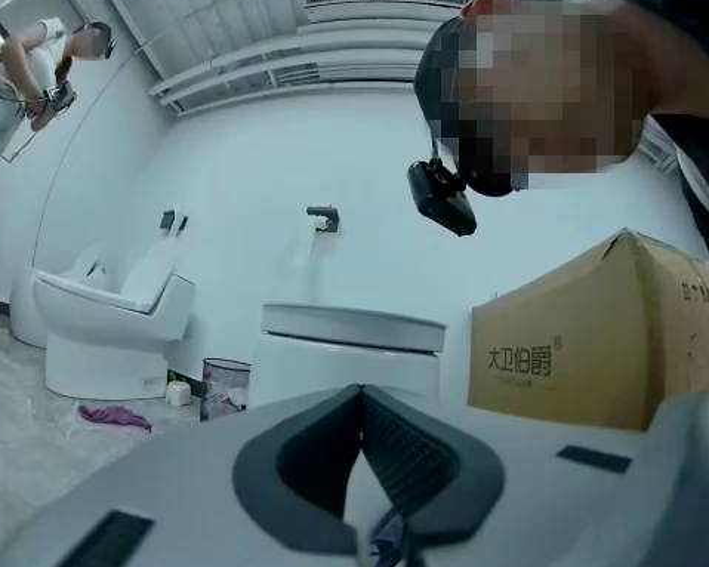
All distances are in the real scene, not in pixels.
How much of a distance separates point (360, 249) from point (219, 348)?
92.6 cm

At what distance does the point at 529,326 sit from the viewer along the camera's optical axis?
1.784 feet

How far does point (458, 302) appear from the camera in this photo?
1037mm

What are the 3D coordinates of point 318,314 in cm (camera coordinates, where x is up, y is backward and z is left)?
(-3.6, -25.5, 4.1)

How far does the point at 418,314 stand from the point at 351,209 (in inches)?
26.83

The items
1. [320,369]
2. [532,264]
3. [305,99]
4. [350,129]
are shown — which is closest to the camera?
[320,369]

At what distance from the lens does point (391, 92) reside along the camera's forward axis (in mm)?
1533

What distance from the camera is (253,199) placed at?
132.5 cm

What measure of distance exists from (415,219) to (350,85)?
140.3 cm

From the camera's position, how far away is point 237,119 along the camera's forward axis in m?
1.631

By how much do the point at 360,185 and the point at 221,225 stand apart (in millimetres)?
921

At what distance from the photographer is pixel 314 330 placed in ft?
0.830

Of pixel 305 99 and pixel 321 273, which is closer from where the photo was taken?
pixel 321 273

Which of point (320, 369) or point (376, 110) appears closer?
point (320, 369)

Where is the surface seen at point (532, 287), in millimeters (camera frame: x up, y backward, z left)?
(-17, -565, -531)

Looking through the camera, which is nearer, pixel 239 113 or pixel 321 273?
pixel 321 273

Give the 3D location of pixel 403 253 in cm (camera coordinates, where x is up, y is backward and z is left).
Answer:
(15.2, -112.9, -25.2)

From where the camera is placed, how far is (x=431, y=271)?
1.090 metres

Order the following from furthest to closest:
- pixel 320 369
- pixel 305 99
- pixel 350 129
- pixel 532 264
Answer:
pixel 305 99, pixel 350 129, pixel 532 264, pixel 320 369

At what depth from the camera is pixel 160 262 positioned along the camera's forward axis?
3.015 ft

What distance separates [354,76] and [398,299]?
6.380ft

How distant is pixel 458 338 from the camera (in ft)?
3.260

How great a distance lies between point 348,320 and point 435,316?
2.901 feet
